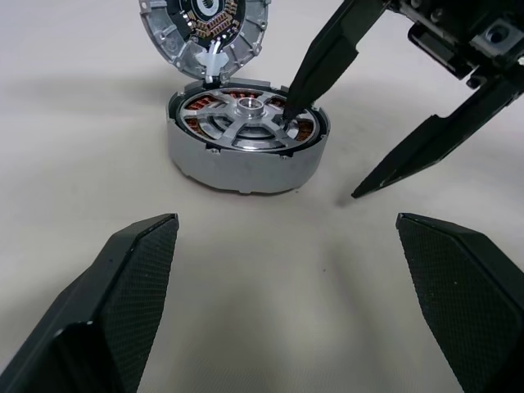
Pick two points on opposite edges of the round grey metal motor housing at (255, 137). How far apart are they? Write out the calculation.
Actual span ≈ 8.4 cm
Opposite edges: (167, 124), (324, 148)
Span in the image = √((324 − 167)² + (148 − 124)²) = 159 px
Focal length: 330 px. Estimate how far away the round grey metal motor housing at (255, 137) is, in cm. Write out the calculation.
Depth = focal length × actual span / span in the image = 330 × 8.4 / 159 = 17.4 cm
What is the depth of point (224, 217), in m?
0.161
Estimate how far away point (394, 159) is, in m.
0.147
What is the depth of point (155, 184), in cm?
17.3
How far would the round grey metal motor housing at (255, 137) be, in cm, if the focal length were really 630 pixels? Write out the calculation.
Depth = focal length × actual span / span in the image = 630 × 8.4 / 159 = 33.3 cm
